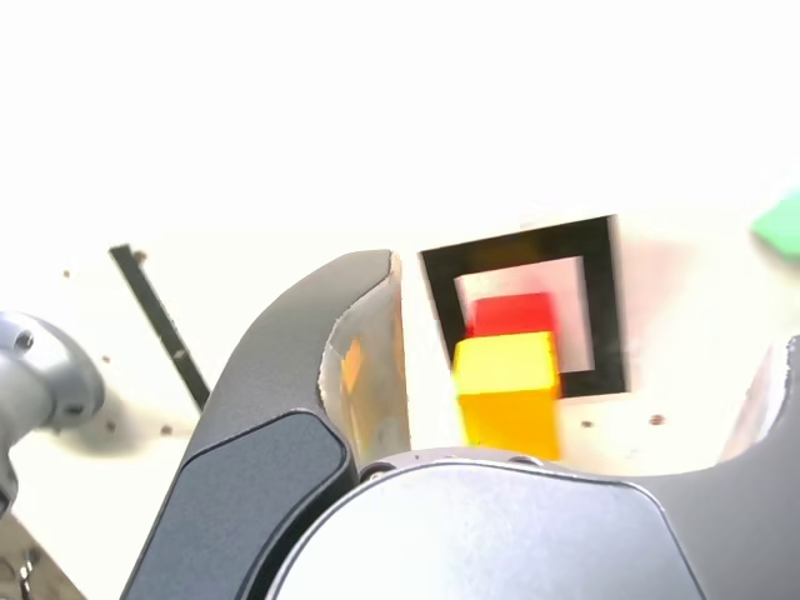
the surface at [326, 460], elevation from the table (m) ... 0.194
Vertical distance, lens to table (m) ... 0.239
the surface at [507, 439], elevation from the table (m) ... 0.079
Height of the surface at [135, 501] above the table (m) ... 0.000
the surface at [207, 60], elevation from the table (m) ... 0.000
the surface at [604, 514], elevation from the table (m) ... 0.199
